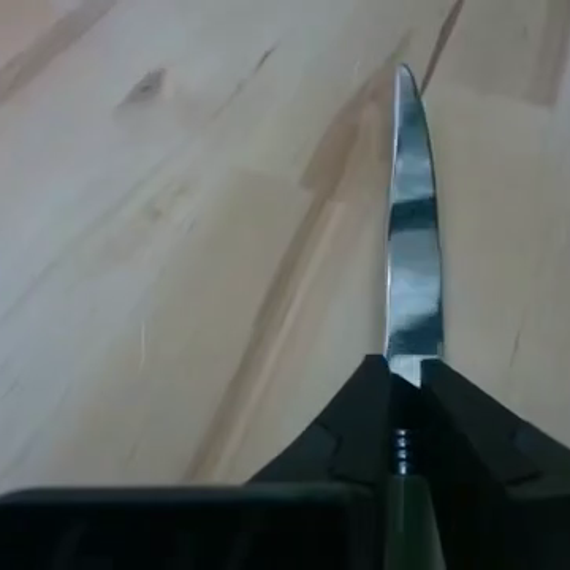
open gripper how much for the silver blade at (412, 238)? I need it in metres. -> 0.011 metres
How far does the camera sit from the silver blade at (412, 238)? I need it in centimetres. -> 11.5 centimetres
